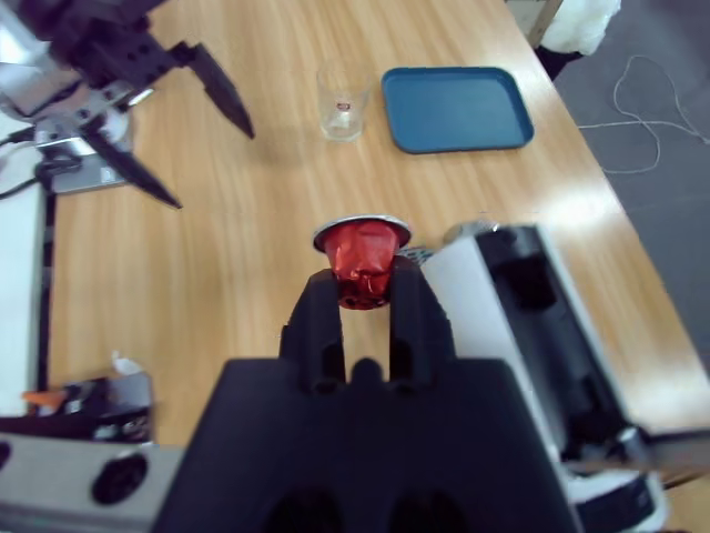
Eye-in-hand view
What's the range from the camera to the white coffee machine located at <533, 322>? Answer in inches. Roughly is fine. 8 in
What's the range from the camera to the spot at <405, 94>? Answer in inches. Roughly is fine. 21 in
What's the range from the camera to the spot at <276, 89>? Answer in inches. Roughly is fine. 20 in
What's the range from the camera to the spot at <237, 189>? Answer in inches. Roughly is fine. 18 in
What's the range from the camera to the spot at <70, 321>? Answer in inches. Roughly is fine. 15 in
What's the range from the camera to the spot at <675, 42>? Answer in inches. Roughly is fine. 73 in
